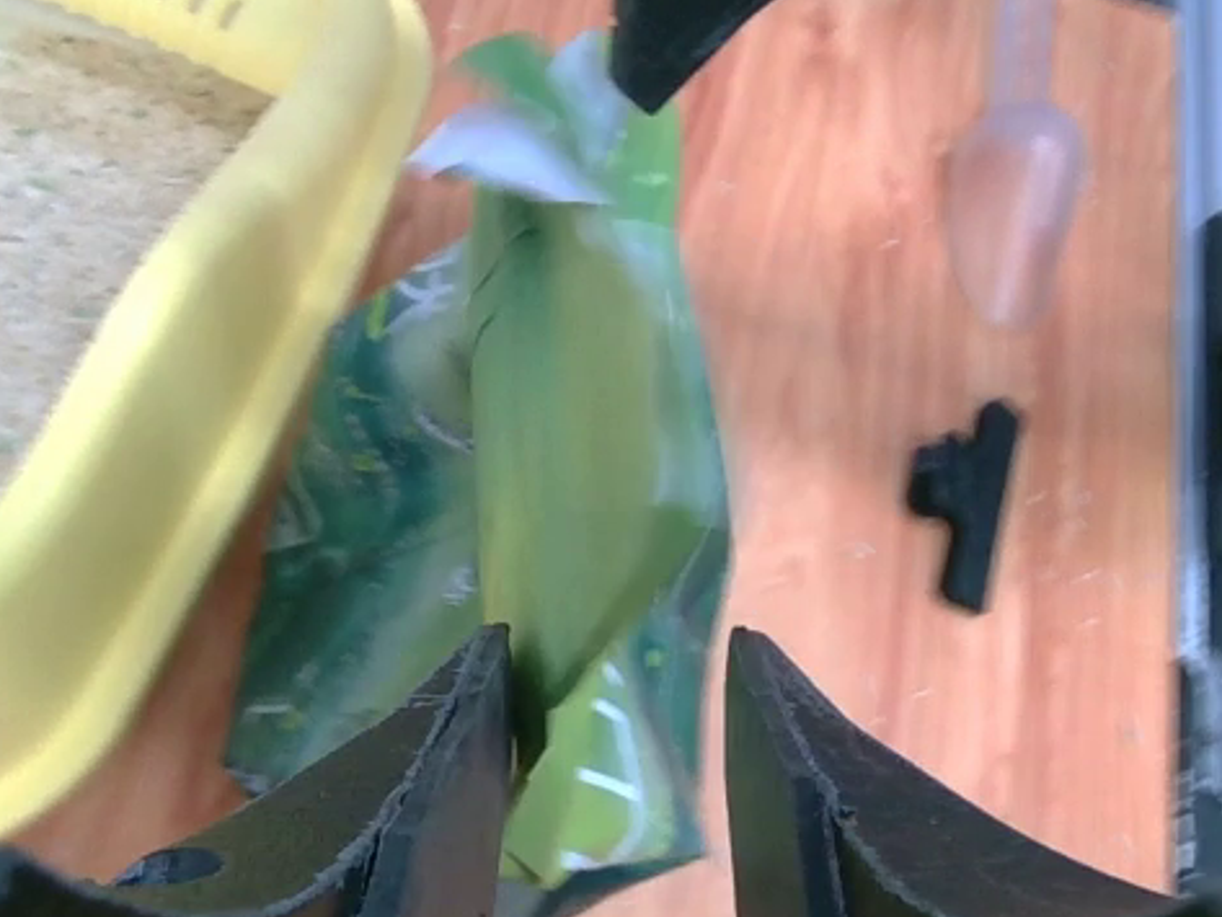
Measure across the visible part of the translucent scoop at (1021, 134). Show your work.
True size: about 5.3 cm
Edges: (974, 122), (1081, 151)
Apparent size = sqrt((1081 - 974)^2 + (151 - 122)^2) = 111 px
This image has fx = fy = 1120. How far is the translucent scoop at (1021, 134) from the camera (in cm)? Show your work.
Distance from the camera = focal length * true size / apparent size = 1120 * 5.3 / 111 = 53.5 cm
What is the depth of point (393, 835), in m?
0.081
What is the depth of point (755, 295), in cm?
50.2
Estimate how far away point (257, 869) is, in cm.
7.2
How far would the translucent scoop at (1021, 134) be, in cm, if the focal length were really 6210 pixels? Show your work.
Distance from the camera = focal length * true size / apparent size = 6210 * 5.3 / 111 = 296.5 cm
